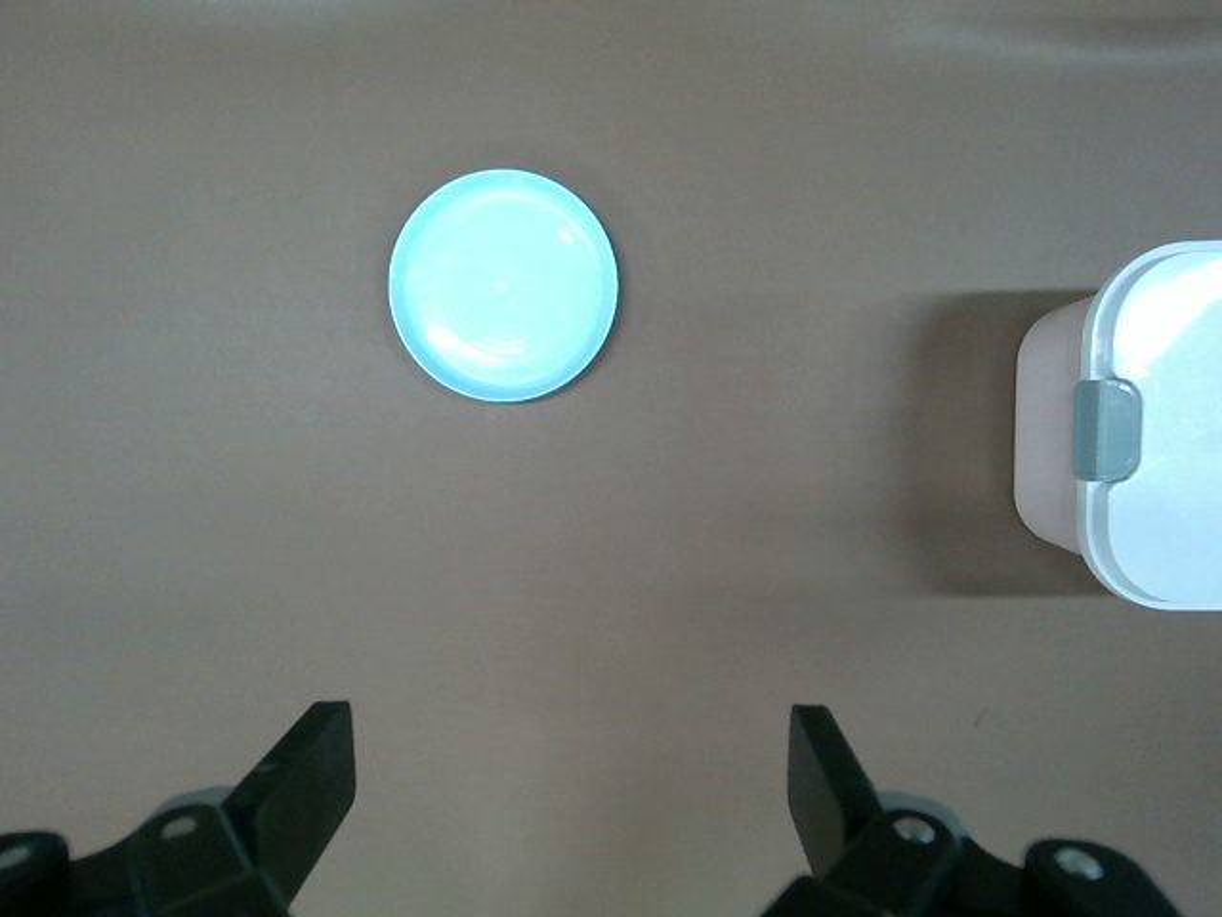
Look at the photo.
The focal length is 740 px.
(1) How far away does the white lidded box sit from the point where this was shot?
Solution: 46.6 centimeters
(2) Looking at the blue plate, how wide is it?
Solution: 18.7 centimeters
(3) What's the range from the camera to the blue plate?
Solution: 60.9 centimeters
